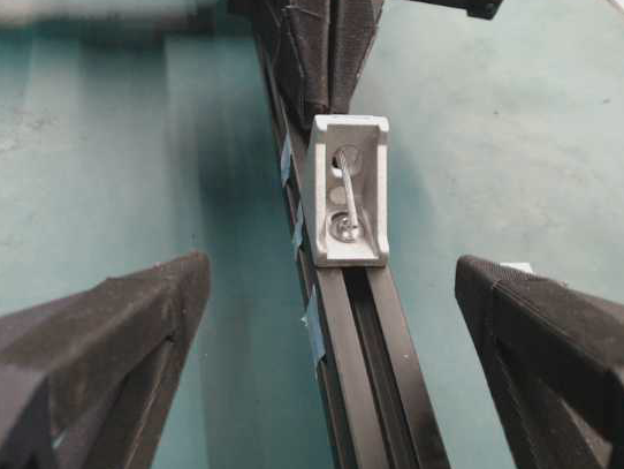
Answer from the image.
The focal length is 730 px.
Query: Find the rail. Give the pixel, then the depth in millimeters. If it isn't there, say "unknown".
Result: (379, 348), 178 millimetres
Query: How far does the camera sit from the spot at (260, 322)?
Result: 218 millimetres.
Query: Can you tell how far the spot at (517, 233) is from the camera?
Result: Close to 262 millimetres.
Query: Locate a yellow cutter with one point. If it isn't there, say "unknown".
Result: unknown
